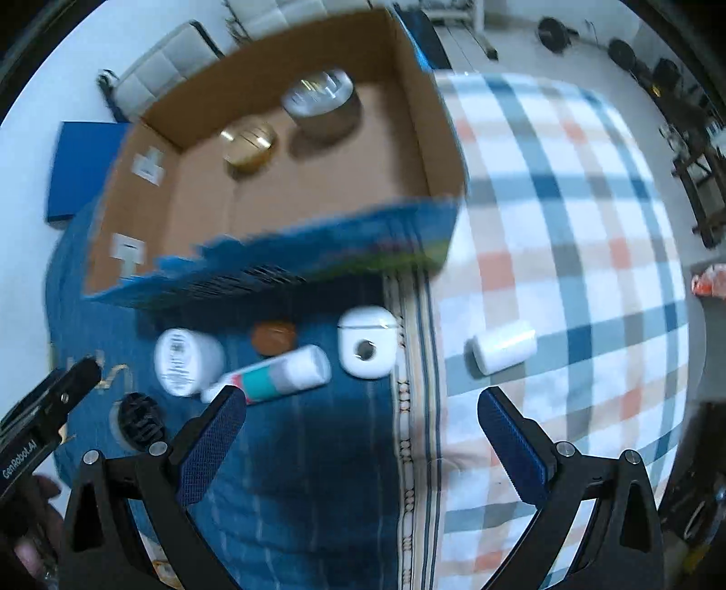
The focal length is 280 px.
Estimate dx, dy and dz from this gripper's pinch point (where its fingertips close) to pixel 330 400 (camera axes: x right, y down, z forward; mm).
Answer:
(-27, 38, 81)

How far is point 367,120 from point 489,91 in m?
0.15

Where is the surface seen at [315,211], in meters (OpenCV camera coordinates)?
(-0.042, -0.082, 0.227)

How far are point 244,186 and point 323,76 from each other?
0.445 feet

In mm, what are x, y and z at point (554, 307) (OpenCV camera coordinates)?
(157, 1, 189)

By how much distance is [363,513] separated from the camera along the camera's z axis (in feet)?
0.64

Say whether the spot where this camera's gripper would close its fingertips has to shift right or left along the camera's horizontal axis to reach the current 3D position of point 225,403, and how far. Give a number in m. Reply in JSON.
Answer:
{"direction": "left", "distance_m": 0.049}

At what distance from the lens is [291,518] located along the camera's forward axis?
0.20m

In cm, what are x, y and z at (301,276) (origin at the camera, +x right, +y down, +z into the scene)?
(-4.4, -2.2, 19.4)

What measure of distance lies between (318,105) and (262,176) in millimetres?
91

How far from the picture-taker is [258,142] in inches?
9.20

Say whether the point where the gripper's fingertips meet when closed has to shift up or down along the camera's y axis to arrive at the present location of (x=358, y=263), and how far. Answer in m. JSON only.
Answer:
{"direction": "up", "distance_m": 0.065}

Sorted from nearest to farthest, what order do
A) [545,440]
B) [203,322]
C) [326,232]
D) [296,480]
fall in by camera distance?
[545,440] < [326,232] < [296,480] < [203,322]

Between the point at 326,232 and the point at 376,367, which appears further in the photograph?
the point at 376,367

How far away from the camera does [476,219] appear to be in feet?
0.68

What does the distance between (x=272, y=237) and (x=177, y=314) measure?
20.3cm

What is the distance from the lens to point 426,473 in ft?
0.63

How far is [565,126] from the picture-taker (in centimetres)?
19.7

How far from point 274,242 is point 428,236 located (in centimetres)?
7.9

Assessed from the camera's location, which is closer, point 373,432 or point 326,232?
point 326,232

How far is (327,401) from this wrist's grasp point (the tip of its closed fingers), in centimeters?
9.5

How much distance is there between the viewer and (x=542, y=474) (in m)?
0.05

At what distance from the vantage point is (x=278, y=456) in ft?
0.69

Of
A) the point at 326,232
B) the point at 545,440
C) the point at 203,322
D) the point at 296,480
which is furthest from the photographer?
the point at 203,322

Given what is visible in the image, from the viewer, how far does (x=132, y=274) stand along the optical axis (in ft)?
0.79

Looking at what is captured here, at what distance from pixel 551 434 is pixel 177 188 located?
1.561 feet
